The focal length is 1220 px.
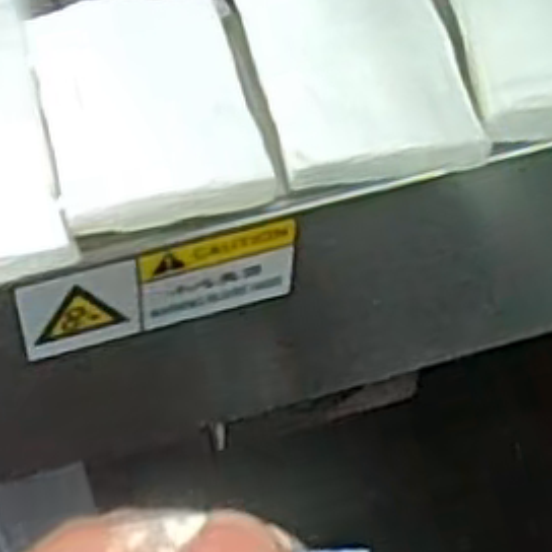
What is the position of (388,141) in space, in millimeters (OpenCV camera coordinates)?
(39, -47, 426)

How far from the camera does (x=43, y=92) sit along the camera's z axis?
16.92 inches

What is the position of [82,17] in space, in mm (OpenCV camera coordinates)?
(-75, -100, 464)

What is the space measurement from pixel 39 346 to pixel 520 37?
8.33 inches

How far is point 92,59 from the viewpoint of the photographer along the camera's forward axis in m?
0.444

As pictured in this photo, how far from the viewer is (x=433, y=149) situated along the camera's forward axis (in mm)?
429

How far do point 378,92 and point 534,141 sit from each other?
0.059m

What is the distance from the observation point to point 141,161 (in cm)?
41.8

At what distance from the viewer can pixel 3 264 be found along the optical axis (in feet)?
1.308

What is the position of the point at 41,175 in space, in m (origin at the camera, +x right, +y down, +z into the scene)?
(-0.080, -0.034, 0.412)

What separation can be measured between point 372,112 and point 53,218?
0.118 meters

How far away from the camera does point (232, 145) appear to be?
42.4cm

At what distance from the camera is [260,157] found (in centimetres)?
42.3

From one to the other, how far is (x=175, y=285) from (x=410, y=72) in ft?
0.378

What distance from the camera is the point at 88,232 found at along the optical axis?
1.344ft

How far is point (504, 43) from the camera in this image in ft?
1.506

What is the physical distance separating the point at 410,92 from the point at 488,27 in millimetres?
51
